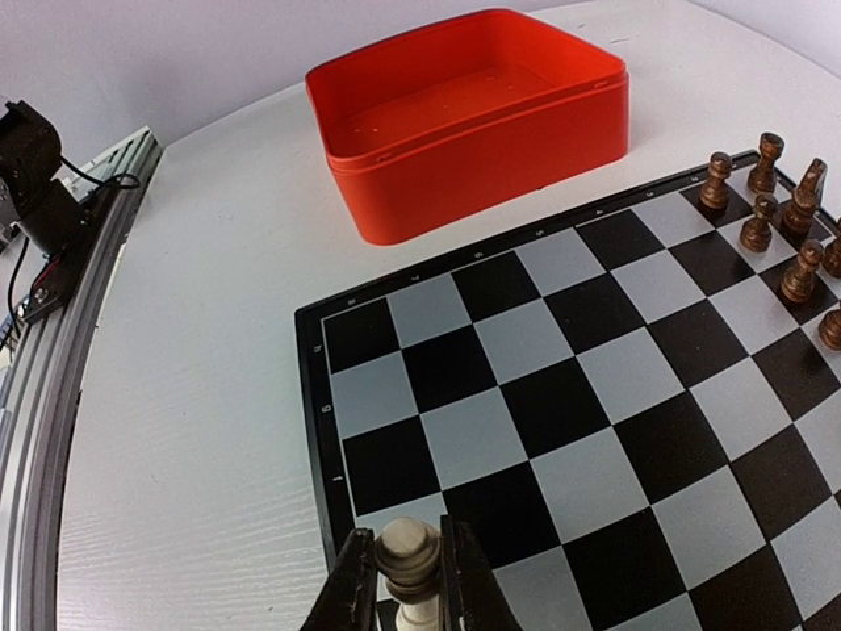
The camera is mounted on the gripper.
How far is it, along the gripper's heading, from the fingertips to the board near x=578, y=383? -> Close to 6.8 centimetres.
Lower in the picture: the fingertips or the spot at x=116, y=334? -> In the picture, the fingertips appear lower than the spot at x=116, y=334.
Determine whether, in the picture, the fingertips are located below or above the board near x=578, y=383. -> In the picture, the fingertips are below the board near x=578, y=383.
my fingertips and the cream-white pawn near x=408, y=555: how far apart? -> Distance is 1.1 centimetres.
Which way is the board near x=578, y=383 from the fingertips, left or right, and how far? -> 6.3 centimetres right or so.
